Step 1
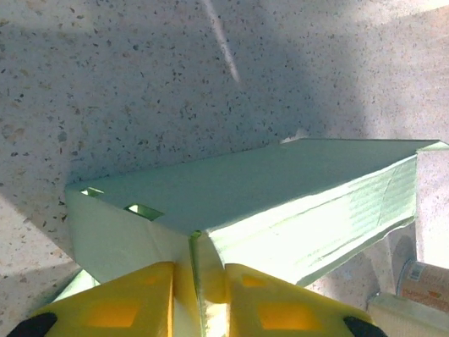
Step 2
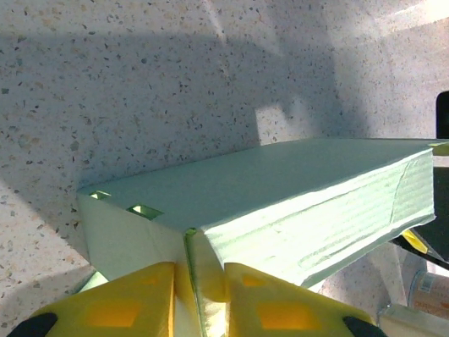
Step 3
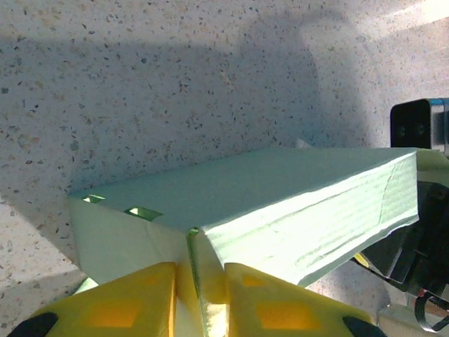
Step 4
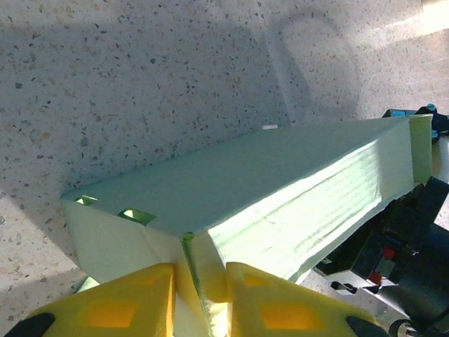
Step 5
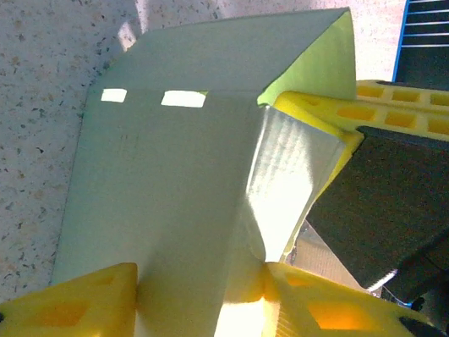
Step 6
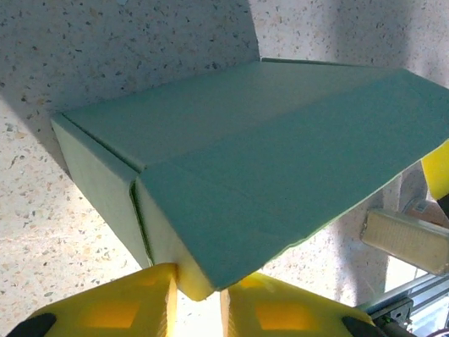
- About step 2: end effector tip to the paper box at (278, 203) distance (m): 0.04
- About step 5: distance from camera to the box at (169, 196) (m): 0.09
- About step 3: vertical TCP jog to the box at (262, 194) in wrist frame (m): up 0.01
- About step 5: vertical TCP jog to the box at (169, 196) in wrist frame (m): up 0.02
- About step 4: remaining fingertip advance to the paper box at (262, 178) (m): 0.04
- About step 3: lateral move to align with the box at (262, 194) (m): right 0.02
